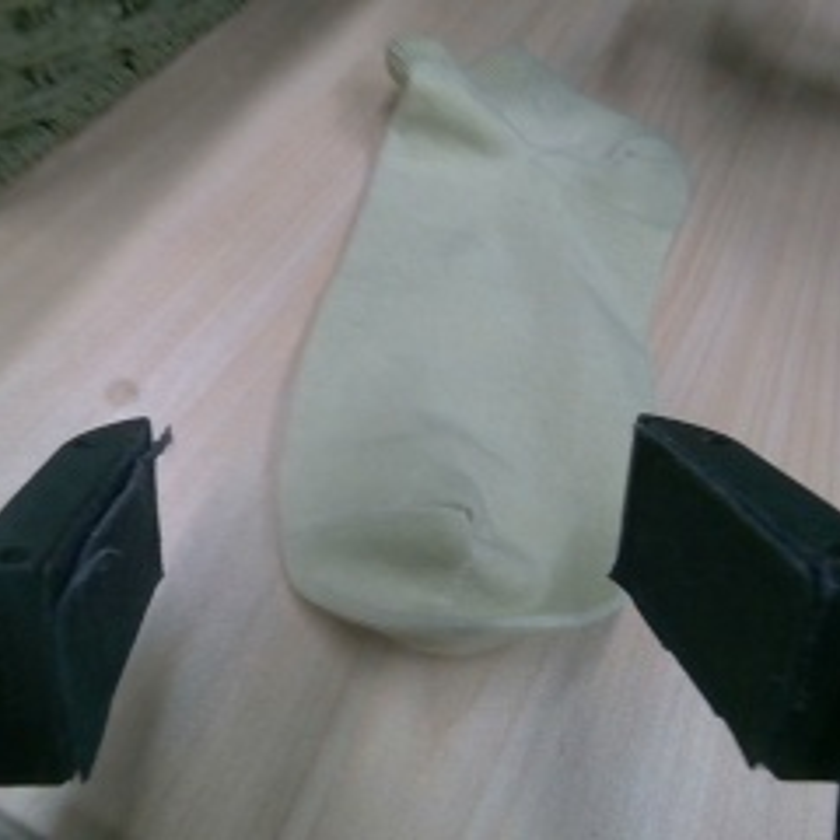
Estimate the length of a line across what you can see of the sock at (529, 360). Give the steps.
True span ≈ 8.1 cm
Endpoints: (312, 325), (648, 379)
Span in pixels = √((648 − 312)² + (379 − 325)²) = 340 px
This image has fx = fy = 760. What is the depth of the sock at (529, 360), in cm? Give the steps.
Depth = focal length × true span / span in pixels = 760 × 8.1 / 340 = 18.1 cm
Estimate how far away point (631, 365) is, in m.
0.179
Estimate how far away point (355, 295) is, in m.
0.170
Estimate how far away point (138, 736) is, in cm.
11.4
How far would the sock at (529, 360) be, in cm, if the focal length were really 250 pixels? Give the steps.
Depth = focal length × true span / span in pixels = 250 × 8.1 / 340 = 6.0 cm
